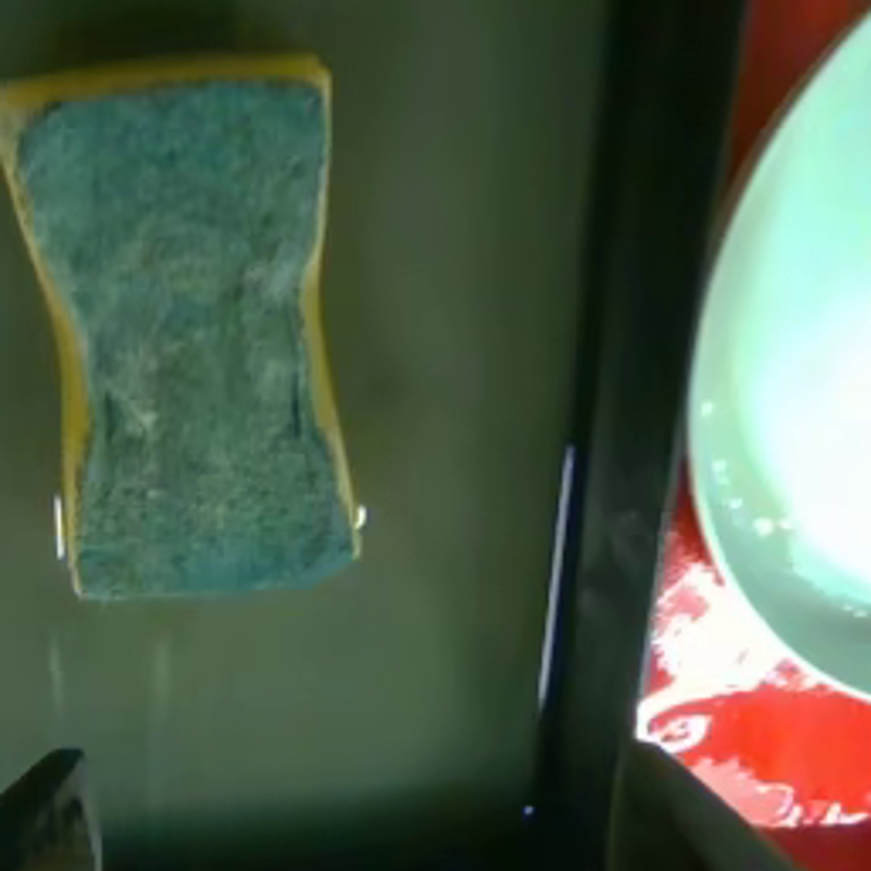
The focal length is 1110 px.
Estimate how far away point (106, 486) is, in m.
0.197
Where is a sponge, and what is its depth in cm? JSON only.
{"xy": [167, 154], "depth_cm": 17.6}
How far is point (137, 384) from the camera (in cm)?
19.1
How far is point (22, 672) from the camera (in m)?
0.235
